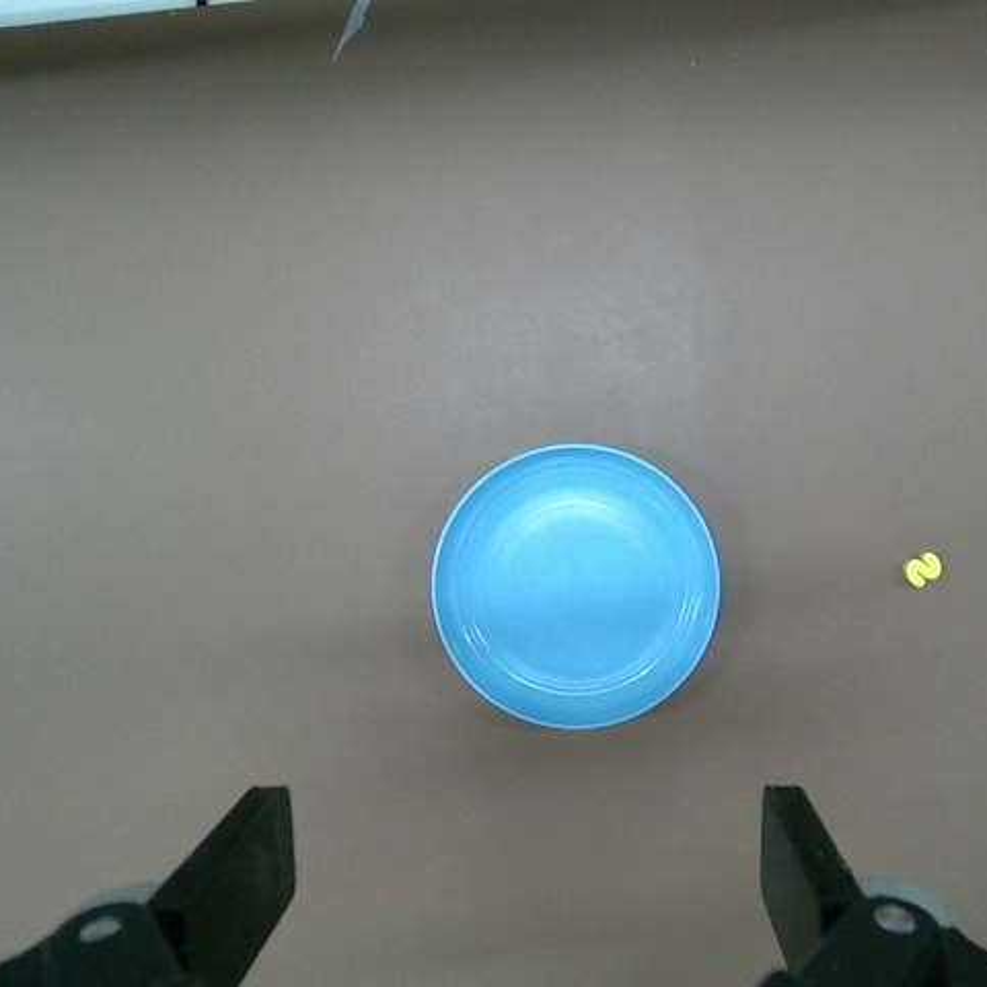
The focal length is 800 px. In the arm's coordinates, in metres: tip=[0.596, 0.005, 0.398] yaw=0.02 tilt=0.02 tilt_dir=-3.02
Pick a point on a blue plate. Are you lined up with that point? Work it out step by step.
Blue plate: pixel (576, 570)
Where the gripper would land: (575, 539)
Offset right in the picture ≈ 0.001 m
Offset up in the picture ≈ -0.022 m
Picture right, in the arm's axes = (cos(yaw), sin(yaw)) = (cos(0.02), sin(0.02)) = (1.000, 0.020)
Picture up, in the arm's axes = (-sin(yaw), cos(yaw)) = (-0.020, 1.000)
Move = offset right · picture right + offset up · picture up = 0.001 · (1.000, 0.020) + (-0.022) · (-0.020, 1.000) = (0.001, -0.022) m
New position = tip + move = (0.596, 0.005) + (0.001, -0.022) = (0.597, -0.017) m
Distance to move = √(0.001² + (-0.022)²) = 0.022 m
Lined up (within 0.02 m)? 0.022 ≥ 0.02, so no
